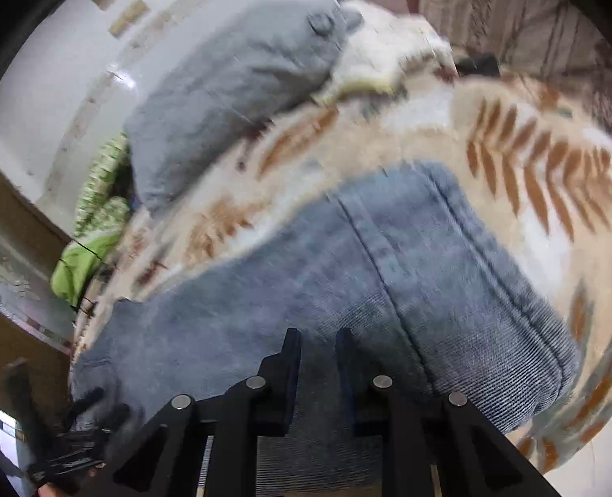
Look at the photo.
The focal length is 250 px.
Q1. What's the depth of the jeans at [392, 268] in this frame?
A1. ~11.9 cm.

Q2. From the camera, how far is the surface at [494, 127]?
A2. ~14.9 cm.

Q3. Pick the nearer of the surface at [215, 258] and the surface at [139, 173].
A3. The surface at [215, 258].

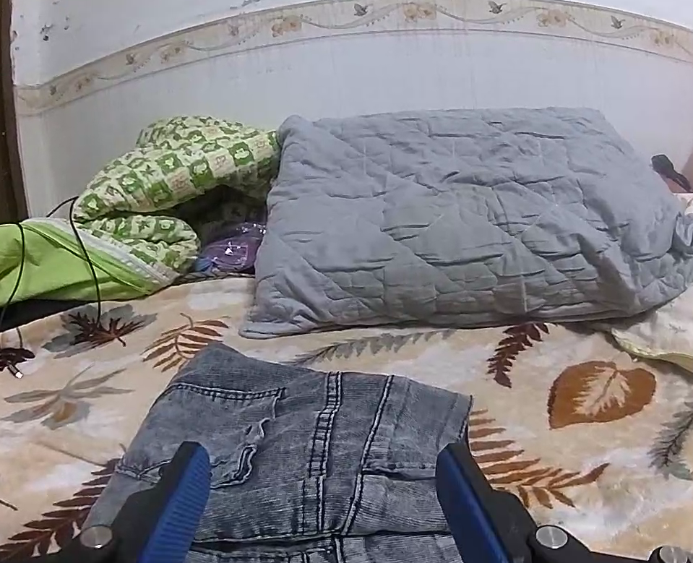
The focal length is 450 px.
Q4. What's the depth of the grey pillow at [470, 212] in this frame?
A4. ~54.1 cm.

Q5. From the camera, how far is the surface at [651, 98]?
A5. ~80.5 cm.

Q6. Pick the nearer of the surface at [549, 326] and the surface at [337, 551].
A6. The surface at [337, 551].

